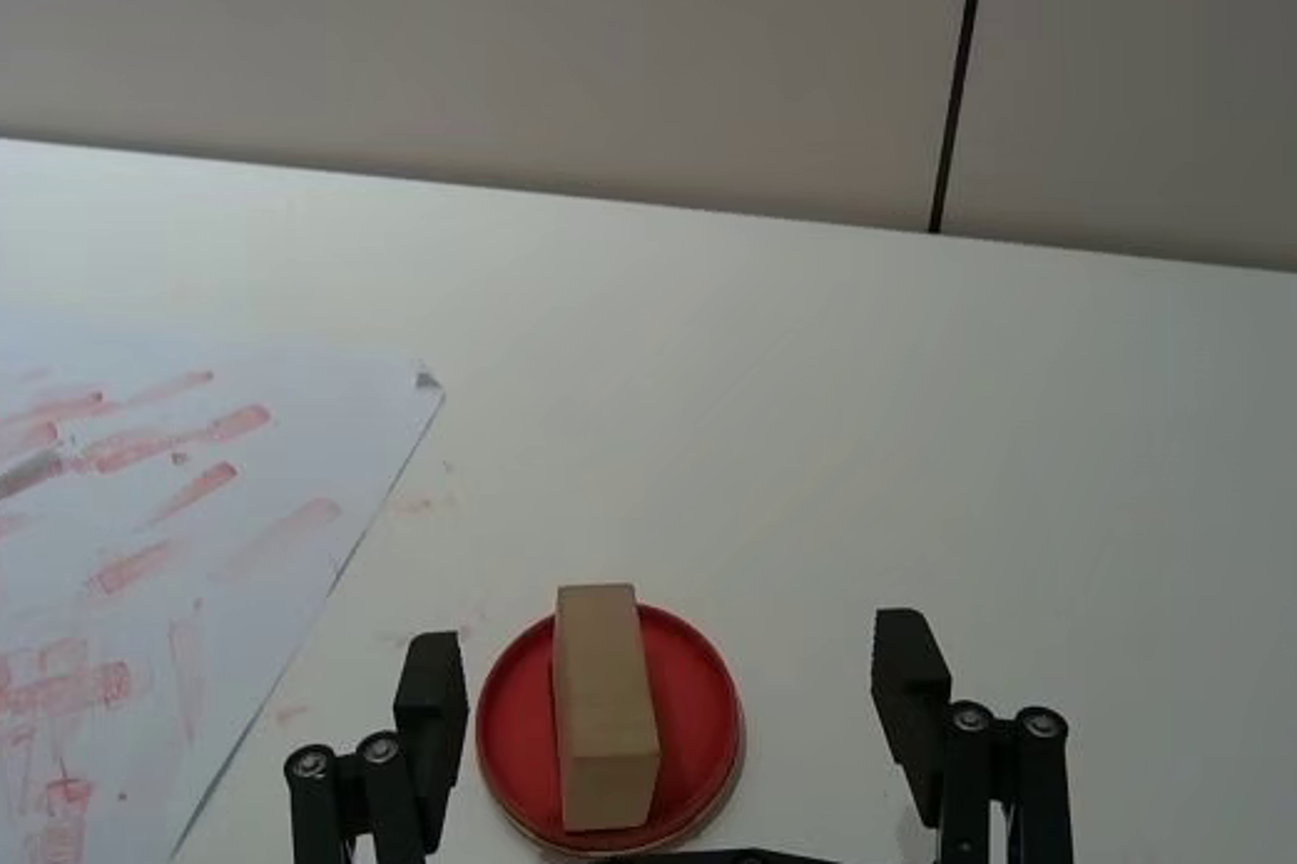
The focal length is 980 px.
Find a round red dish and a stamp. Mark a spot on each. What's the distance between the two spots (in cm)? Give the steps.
Round red dish: pixel (700, 743), depth ~ 24.3 cm
Stamp: pixel (603, 703), depth ~ 21.4 cm
Offset in the image plane ~ 3.0 cm
Depth offset = 24.3 - 21.4 = 2.9 cm
Total distance = sqrt(offset in the image plane**2 + depth offset**2) = sqrt(3.0**2 + 2.9**2) = 4.2 cm
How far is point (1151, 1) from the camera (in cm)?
35.3
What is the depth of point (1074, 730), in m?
0.25
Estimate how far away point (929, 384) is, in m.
0.35
